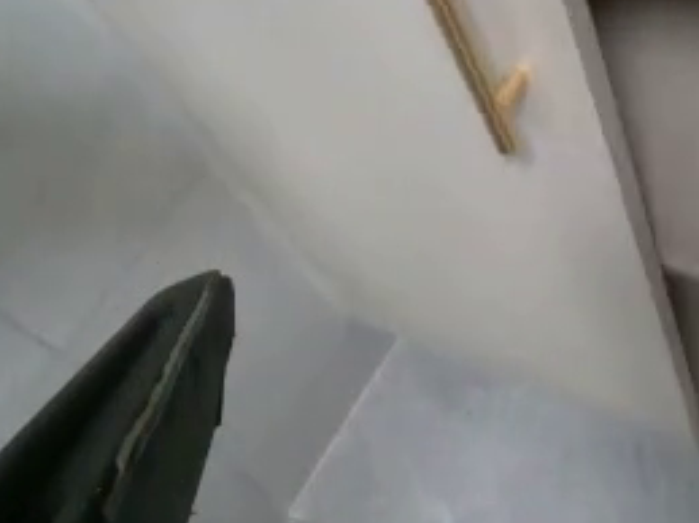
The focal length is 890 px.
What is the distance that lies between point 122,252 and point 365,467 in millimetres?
466

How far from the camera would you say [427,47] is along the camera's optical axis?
0.43 metres

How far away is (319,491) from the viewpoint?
1.09 metres

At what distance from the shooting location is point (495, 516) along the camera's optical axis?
0.97m

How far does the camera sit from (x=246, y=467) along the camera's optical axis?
998mm

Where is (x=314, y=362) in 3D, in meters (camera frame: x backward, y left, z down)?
(-0.965, 0.034, 0.110)

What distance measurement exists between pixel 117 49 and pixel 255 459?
49.9 centimetres

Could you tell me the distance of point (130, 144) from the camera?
716mm

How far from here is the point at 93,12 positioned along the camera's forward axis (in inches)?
25.65

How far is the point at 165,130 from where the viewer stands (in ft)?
2.40

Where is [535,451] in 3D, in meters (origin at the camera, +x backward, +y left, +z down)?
(-0.985, -0.215, 0.220)

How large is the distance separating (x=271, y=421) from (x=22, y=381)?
0.32 meters

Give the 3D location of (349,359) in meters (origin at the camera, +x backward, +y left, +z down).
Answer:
(-1.003, -0.003, 0.112)

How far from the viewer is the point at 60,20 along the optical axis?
64.5 centimetres

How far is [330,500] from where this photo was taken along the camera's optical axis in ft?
3.54
